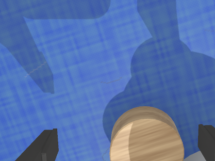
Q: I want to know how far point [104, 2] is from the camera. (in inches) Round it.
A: 6 in.
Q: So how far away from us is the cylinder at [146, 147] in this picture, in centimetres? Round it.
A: 16 cm.
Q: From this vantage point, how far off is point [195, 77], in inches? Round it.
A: 7 in.
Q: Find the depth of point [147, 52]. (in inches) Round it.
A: 7 in.
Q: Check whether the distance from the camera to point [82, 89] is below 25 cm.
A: Yes.
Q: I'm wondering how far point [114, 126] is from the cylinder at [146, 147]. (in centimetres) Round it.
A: 2 cm.
